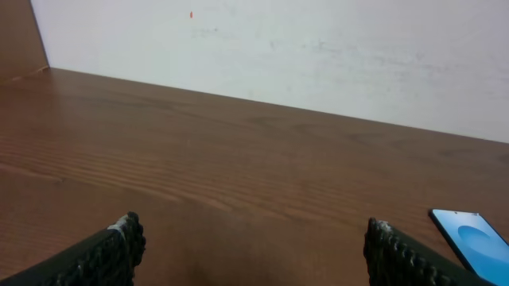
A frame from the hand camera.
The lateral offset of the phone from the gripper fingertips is 27.4 centimetres to the right.
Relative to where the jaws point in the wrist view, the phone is 18.0 centimetres down.
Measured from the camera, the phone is 31.3 centimetres away.
